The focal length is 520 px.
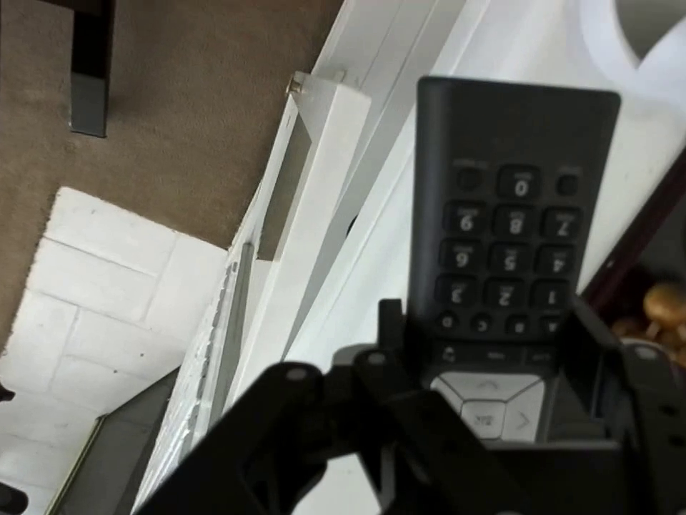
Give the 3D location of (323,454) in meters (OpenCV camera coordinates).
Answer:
(-0.004, 0.044, 0.117)

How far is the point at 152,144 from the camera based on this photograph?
143.2 cm

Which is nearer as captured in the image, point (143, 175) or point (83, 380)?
point (143, 175)

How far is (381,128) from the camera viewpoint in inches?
36.88

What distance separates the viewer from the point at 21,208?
1.445 metres

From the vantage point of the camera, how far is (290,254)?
423 millimetres

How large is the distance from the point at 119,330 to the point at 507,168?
5.424 ft

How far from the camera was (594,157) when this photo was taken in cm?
12.8

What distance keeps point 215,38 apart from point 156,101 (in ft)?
0.732

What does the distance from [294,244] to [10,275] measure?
4.558 ft

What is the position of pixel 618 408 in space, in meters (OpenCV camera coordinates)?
(0.060, 0.033, 0.110)

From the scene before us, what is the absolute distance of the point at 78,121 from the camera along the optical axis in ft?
4.175

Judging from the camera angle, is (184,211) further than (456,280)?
Yes

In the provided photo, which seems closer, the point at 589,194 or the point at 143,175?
the point at 589,194

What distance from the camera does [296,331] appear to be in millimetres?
445

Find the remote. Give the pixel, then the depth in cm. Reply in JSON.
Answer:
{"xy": [509, 236], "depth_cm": 13.2}

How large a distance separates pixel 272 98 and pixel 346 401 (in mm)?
1410

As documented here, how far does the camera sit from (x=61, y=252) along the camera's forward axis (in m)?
1.504
